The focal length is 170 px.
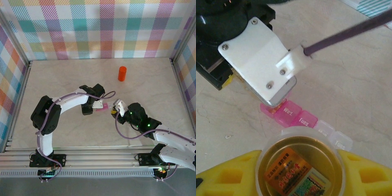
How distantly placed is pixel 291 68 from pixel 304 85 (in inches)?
6.34

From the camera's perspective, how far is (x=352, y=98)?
0.32 metres

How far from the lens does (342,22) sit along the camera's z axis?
488 millimetres

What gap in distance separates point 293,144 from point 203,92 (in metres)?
0.25

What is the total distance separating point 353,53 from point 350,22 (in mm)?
147

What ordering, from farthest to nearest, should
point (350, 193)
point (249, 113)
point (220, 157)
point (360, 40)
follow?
point (360, 40) → point (249, 113) → point (220, 157) → point (350, 193)

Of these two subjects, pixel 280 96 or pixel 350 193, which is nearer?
pixel 350 193

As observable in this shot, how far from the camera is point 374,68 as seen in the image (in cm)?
38.3

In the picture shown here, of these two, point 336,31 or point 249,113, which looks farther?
point 336,31

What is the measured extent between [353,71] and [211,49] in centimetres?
29.5

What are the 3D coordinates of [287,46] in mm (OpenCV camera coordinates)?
(-16, -119, 380)

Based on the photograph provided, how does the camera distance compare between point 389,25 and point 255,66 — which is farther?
point 389,25

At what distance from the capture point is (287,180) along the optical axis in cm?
6.7

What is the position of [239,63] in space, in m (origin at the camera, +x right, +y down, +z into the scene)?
(-0.051, -0.032, 0.150)

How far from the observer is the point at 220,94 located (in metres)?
0.28

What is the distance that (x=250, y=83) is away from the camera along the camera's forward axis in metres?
0.15

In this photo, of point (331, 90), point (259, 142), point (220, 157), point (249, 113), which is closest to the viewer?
point (220, 157)

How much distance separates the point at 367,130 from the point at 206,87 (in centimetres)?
28.2

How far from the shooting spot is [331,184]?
0.205 feet

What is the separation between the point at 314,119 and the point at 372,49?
287 millimetres

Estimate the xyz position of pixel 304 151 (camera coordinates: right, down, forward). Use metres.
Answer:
(0.005, 0.023, 0.069)

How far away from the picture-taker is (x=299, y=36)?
16.12 inches

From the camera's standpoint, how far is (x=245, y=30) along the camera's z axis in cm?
15.8
